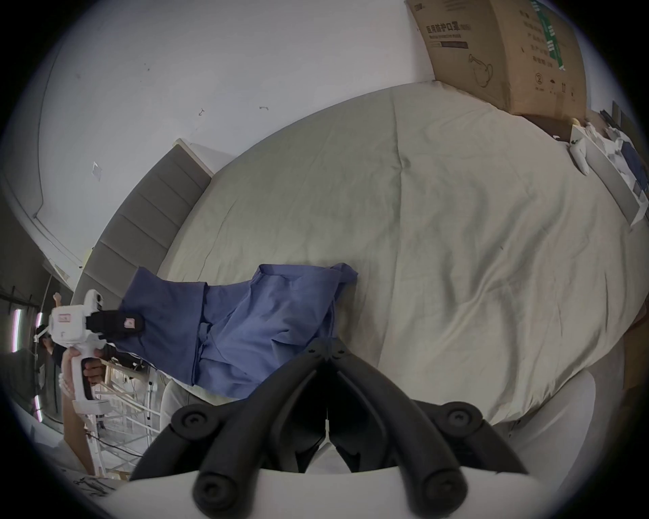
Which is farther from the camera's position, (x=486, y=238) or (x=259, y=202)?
(x=259, y=202)

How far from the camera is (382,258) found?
0.235 metres

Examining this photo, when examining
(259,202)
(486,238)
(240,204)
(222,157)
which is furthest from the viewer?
(222,157)

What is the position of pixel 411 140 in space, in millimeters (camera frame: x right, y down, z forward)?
(190, -260, 340)

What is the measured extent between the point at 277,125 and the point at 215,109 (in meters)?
0.397

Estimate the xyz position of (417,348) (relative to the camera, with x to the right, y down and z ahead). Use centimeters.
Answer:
(9.2, 8.8, 16.4)

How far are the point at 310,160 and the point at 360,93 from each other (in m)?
0.675

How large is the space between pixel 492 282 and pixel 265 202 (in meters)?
0.474

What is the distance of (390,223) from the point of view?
0.256m

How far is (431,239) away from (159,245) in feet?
3.525

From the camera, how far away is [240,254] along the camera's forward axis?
1.251 feet

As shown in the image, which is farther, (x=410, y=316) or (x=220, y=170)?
(x=220, y=170)

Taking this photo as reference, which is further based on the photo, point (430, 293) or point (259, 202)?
point (259, 202)

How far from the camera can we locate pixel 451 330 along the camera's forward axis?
15.5 cm

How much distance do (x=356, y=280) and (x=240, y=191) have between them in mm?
544

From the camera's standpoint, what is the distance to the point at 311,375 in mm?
71

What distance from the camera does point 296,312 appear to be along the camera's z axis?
22.0 centimetres

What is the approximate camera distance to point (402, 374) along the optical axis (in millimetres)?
156

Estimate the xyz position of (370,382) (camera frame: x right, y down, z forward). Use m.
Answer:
(0.018, 0.049, 0.065)

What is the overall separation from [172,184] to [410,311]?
1.232 metres

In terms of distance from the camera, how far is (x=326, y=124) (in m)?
0.607

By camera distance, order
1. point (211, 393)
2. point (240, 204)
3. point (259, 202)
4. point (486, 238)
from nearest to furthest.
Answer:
point (486, 238)
point (211, 393)
point (259, 202)
point (240, 204)

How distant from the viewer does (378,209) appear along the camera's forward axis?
0.279m
